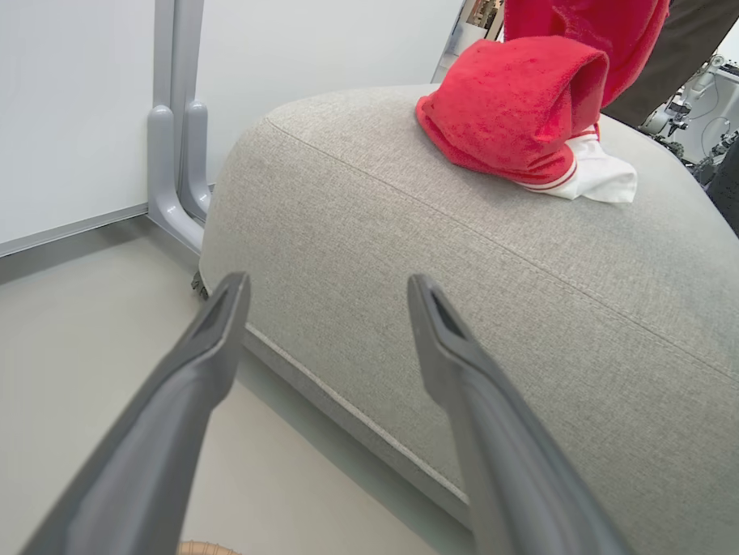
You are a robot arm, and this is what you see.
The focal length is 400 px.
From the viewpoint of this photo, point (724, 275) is thirty-three centimetres away.
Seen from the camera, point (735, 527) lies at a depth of twenty-nine centimetres.
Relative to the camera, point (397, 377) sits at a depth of thirty-five centimetres.
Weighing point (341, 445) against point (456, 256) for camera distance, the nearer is point (456, 256).
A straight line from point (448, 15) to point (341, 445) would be one hundred twenty-two centimetres long.
